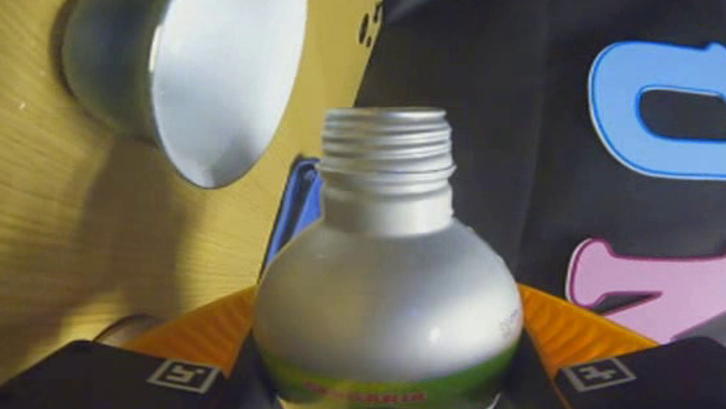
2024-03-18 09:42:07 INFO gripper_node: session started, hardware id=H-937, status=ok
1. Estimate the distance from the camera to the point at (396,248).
About 9.0 cm
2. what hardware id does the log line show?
the hardware id is H-937.
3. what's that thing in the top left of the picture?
it's a shiny metal bowl or cup.
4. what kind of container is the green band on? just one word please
bottle
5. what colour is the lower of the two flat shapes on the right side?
it's pink.
